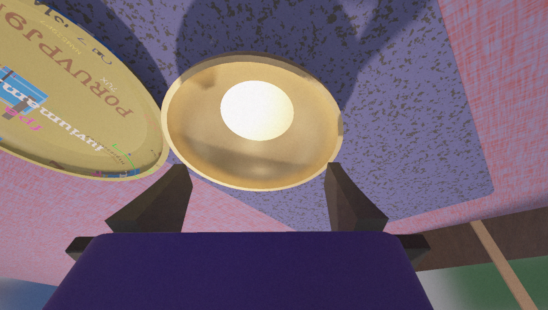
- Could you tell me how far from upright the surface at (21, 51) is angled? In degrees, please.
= 90
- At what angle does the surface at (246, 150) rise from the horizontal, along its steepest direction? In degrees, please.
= 34
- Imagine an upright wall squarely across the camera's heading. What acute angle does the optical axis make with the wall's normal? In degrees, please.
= 42
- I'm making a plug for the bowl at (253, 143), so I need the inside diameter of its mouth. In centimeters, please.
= 10
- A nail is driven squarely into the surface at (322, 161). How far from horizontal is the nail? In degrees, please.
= 11
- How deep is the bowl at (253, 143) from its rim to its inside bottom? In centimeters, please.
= 3
